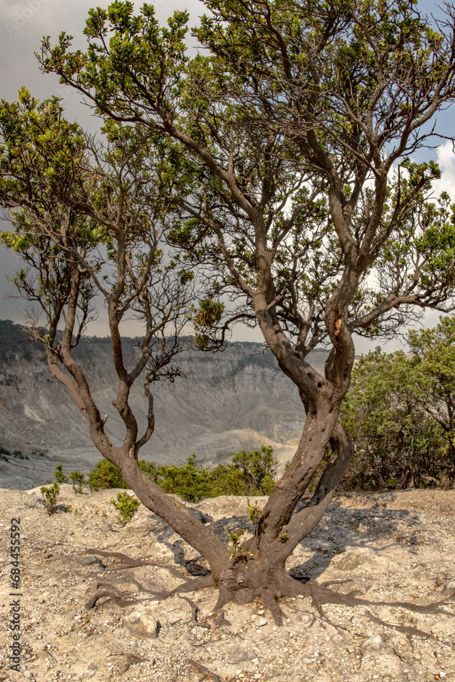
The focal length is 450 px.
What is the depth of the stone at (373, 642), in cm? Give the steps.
Edge pixels: (361, 645), (383, 645)
True size ≈ 25.1 cm
Size in the image = 383 - 361 = 22 px
Depth = focal length · true size / size in the image = 450 · 25.1 / 22 = 513.4 cm
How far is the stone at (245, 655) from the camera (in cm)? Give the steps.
Edge pixels: (230, 658), (256, 654)
True size ≈ 30.4 cm
Size in the image = √((256 - 230)² + (658 - 654)²) = 26 px
Depth = focal length · true size / size in the image = 450 · 30.4 / 26 = 526.2 cm
